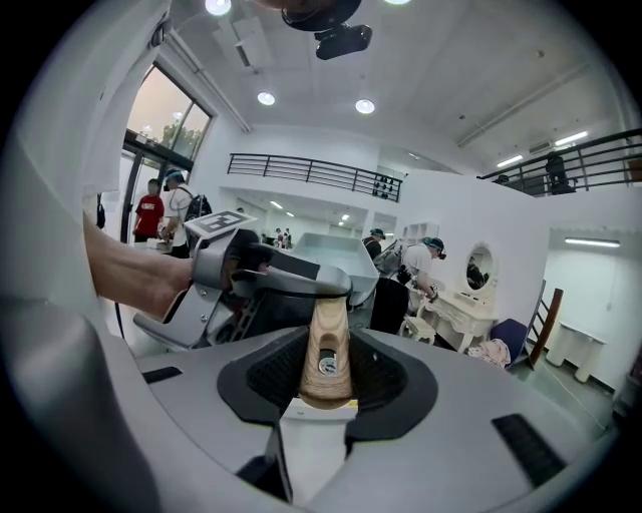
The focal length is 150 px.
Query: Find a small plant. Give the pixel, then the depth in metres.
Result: no small plant in this image
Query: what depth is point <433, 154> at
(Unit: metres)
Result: ~4.27 m
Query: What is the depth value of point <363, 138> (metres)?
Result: ~4.37 m
